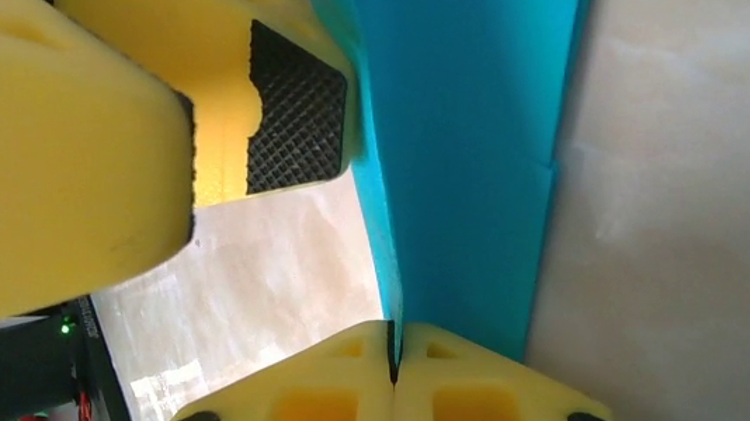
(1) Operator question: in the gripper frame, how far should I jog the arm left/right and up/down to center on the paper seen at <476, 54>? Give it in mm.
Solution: Right: 11 millimeters; up: 50 millimeters
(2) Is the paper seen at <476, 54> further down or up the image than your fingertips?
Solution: Up
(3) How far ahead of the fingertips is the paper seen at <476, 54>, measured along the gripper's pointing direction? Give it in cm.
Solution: 0.6 centimeters
